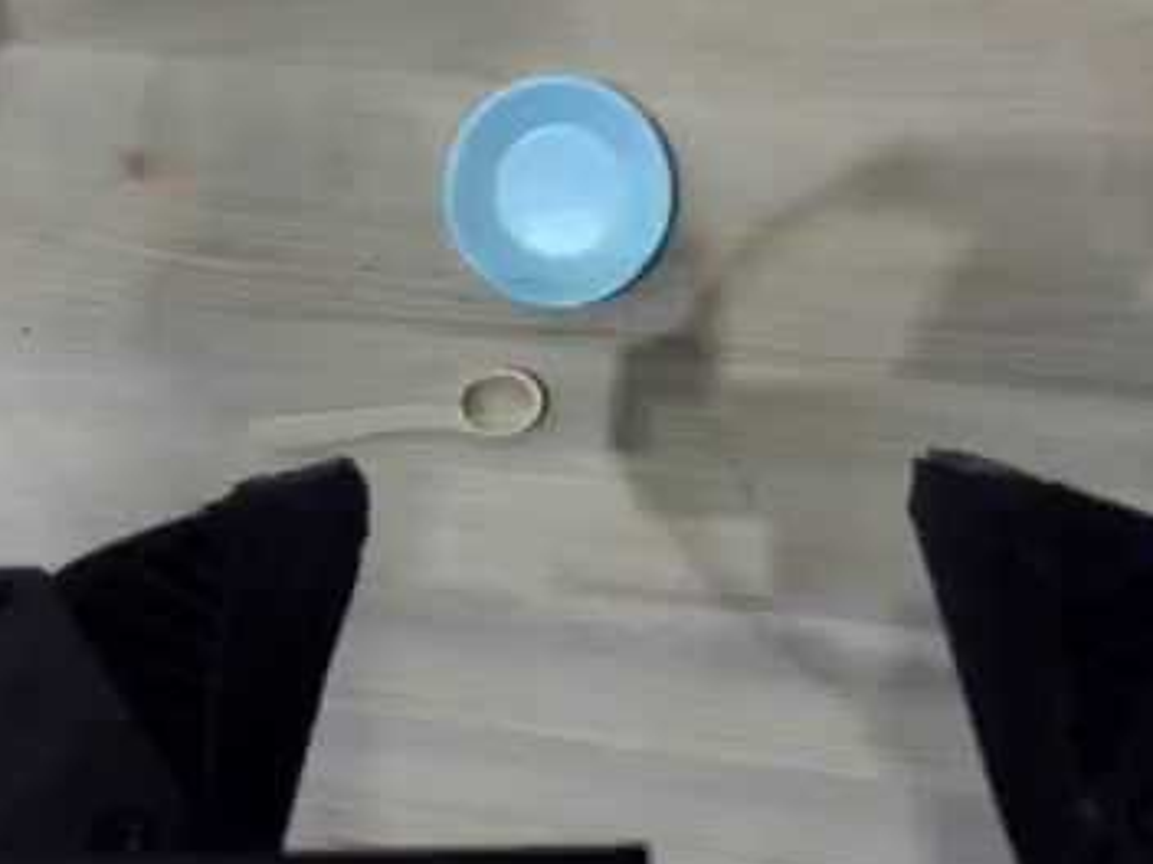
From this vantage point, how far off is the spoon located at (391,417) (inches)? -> 17.2 in
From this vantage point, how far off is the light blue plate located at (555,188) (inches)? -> 16.4 in
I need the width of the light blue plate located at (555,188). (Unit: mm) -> 81 mm
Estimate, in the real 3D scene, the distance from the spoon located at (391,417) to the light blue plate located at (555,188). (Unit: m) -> 0.103 m
